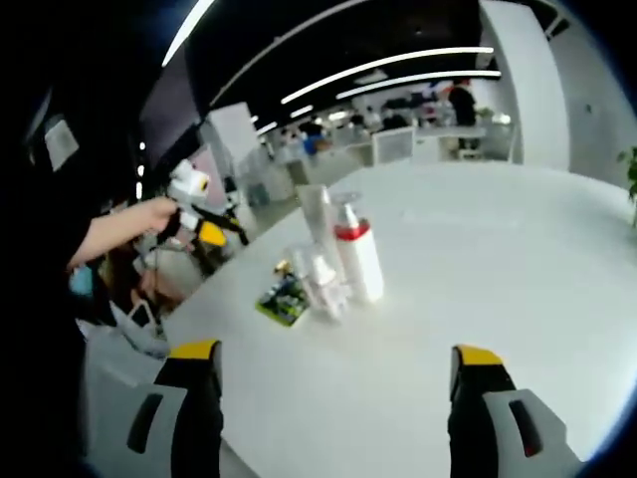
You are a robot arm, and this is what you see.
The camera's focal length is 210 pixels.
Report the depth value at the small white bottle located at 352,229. roughly 9.8 inches
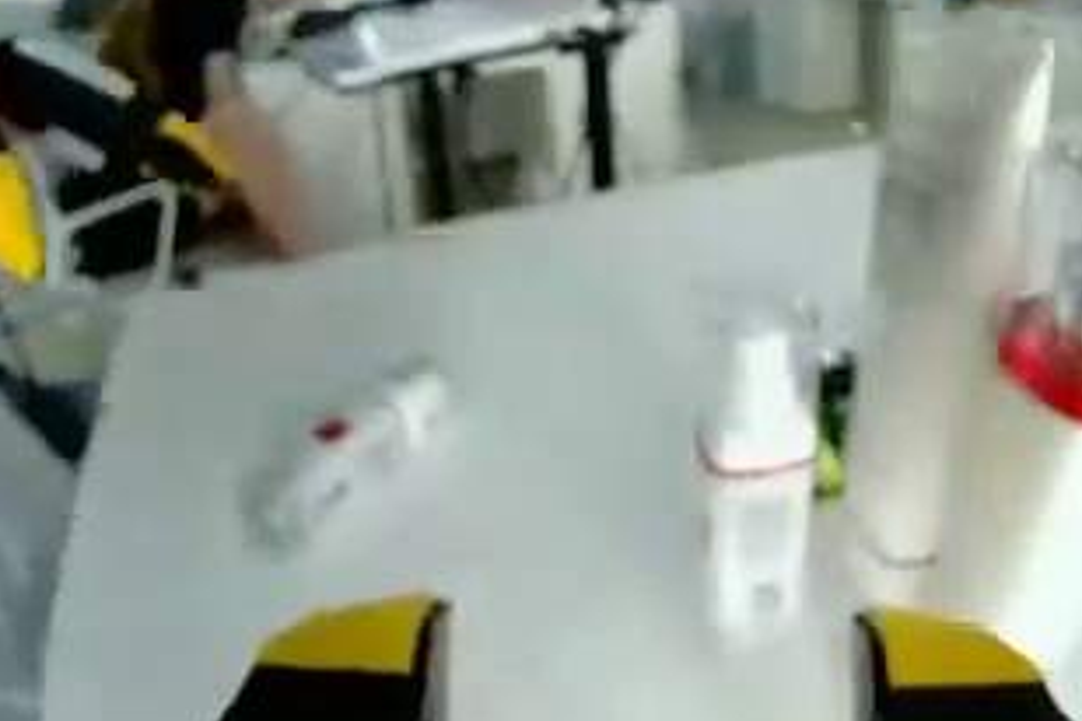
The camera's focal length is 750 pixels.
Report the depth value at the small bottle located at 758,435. roughly 6.8 inches
